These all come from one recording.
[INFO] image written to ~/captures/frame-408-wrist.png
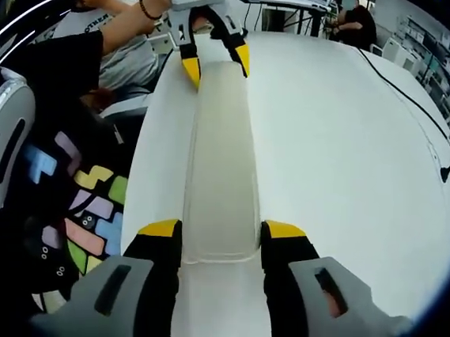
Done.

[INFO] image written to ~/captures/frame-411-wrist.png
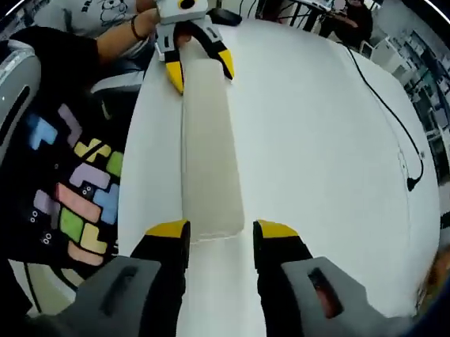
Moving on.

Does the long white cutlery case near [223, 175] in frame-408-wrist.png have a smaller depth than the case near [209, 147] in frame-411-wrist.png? Yes
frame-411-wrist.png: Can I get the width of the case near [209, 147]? Approx. 5.6 centimeters
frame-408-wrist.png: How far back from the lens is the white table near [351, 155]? Approx. 15.9 centimeters
